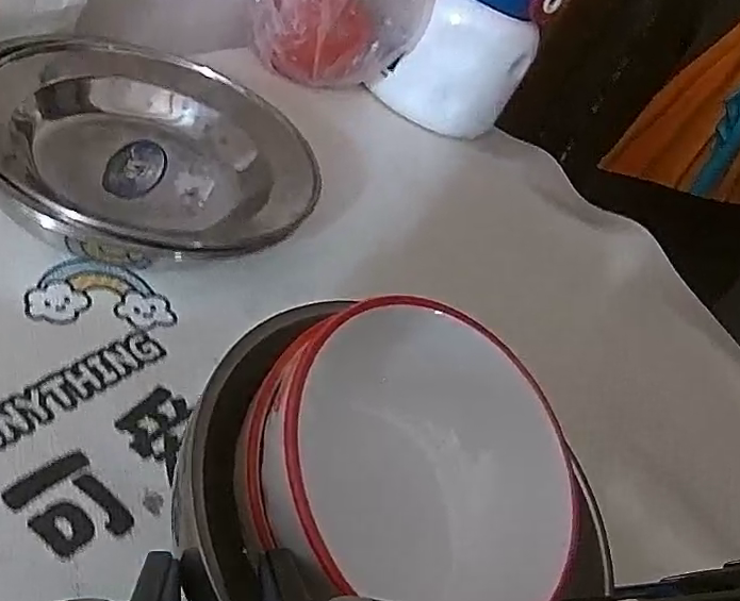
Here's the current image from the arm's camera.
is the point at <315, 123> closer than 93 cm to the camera Yep
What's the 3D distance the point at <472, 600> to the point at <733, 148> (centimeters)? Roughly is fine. 112 cm
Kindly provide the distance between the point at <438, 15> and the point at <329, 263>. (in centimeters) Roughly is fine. 22 cm
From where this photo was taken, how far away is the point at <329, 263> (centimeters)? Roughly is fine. 38 cm
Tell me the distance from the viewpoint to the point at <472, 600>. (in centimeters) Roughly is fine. 17 cm
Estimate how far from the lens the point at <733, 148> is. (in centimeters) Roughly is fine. 111 cm
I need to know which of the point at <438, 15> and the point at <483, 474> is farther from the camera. The point at <438, 15>
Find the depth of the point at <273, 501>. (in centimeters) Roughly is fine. 16 cm
